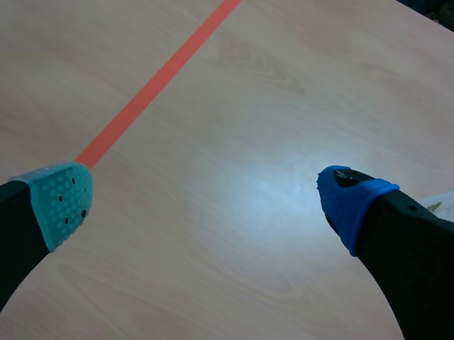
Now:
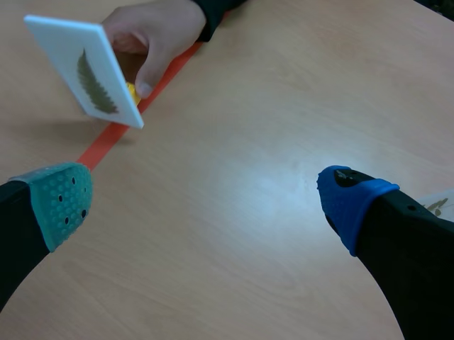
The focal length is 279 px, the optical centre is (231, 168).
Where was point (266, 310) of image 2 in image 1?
[261, 312]
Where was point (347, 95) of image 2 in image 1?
[343, 99]
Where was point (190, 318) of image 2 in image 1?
[185, 320]
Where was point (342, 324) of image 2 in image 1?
[337, 326]
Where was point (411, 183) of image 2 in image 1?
[405, 185]
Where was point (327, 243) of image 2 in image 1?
[322, 245]
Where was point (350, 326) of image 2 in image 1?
[345, 329]
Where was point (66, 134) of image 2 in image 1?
[61, 135]
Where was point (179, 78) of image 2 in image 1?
[176, 80]
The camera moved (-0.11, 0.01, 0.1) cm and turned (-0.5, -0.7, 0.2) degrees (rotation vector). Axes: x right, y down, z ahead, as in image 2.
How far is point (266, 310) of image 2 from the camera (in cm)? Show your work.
Match in image 1: (261, 312)
Lens distortion: small
Without the rotation = (261, 312) rotated by (0.5, 0.7, -0.2) degrees = (265, 309)
Parallax in x = 265 − 266 = -1 px, too small to triangulate
Depth ≈ 27.3 cm
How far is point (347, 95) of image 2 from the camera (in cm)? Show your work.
Match in image 1: (343, 99)
Lens distortion: small
Without the rotation = (343, 99) rotated by (0.5, 0.7, -0.2) degrees = (347, 96)
Parallax in y = 96 − 95 = 1 px, too small to triangulate
Depth ≈ 37.9 cm
